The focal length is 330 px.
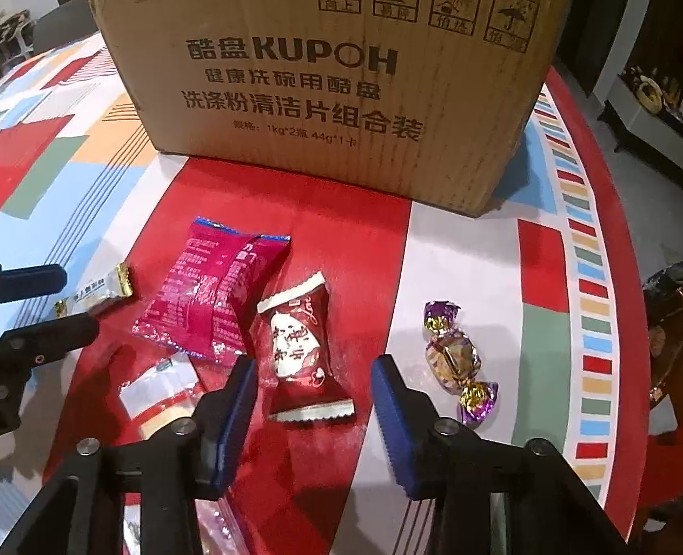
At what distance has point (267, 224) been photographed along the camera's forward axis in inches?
7.20

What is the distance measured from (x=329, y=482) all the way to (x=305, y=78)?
17.9cm

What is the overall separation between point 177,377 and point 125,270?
72mm

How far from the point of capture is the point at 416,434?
7.6 cm

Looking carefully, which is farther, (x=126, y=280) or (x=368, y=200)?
(x=368, y=200)

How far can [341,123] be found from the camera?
15.3 cm

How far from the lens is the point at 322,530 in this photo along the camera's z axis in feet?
0.369

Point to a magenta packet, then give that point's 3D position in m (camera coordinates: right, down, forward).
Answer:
[214,295], at (-0.054, 0.008, 0.135)

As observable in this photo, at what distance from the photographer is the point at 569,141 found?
236 millimetres

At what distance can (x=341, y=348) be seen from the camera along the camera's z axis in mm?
152

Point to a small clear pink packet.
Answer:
(223, 534)

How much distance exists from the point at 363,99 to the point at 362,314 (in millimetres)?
101

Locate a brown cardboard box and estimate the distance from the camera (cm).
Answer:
(325, 73), 12.8 cm

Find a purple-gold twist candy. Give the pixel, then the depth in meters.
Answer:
(455,361), 0.133 meters

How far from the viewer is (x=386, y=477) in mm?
125

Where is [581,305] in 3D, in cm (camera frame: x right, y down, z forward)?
(14.6, 1.7, 16.3)

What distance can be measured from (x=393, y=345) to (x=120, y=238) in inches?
6.92

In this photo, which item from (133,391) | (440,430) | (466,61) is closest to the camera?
(440,430)

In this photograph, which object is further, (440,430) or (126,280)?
(126,280)

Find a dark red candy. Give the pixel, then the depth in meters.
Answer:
(304, 349), 0.132 meters

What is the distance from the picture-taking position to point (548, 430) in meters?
0.132

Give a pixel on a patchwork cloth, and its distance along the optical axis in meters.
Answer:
(482, 258), 0.176 meters

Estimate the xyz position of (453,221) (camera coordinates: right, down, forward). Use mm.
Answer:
(67, -33, 187)
